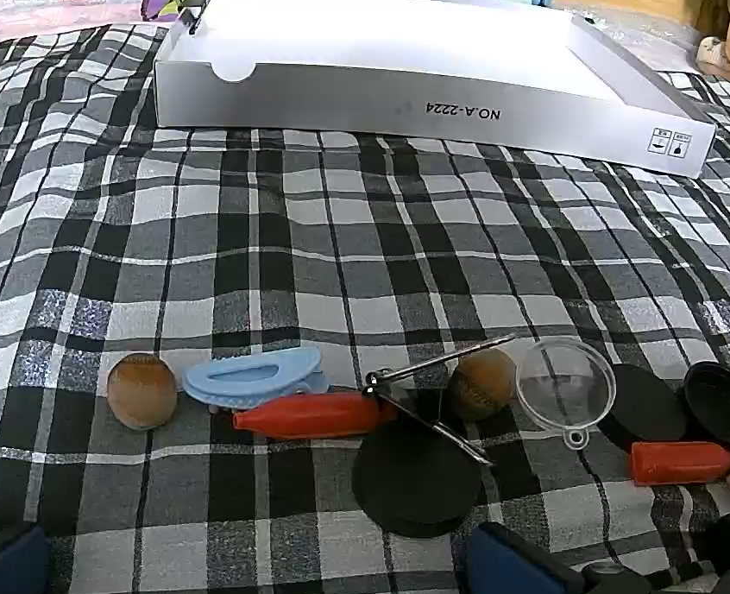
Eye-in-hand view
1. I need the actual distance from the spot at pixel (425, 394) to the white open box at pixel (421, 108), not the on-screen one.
My estimate is 6.5 inches.
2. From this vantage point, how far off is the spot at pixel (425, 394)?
5.7 inches, roughly.
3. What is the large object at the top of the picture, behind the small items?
It is an open, shallow white box.
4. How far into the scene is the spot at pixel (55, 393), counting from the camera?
Around 5.1 inches.
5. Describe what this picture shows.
Small items, including two brownish balls, a light blue plastic piece, red-handled objects, black discs and a clear round lid, lie on a black, white and grey plaid cloth in front of a shallow white box.
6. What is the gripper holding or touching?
Nothing that can be seen.
